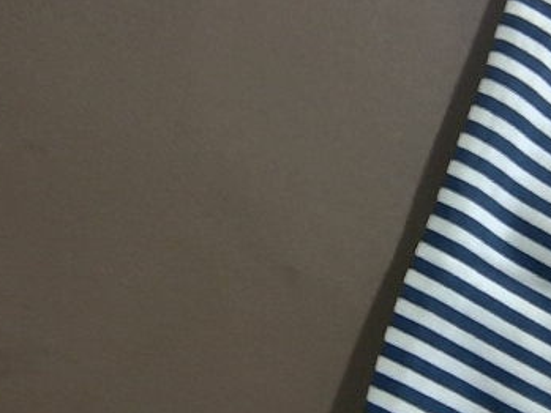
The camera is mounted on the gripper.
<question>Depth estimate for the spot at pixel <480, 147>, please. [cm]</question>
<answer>16.1 centimetres</answer>
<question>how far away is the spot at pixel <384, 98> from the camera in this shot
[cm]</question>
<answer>16.2 centimetres</answer>
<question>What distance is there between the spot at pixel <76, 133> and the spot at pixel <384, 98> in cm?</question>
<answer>6.9 centimetres</answer>
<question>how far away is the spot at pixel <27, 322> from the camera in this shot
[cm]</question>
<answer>16.2 centimetres</answer>
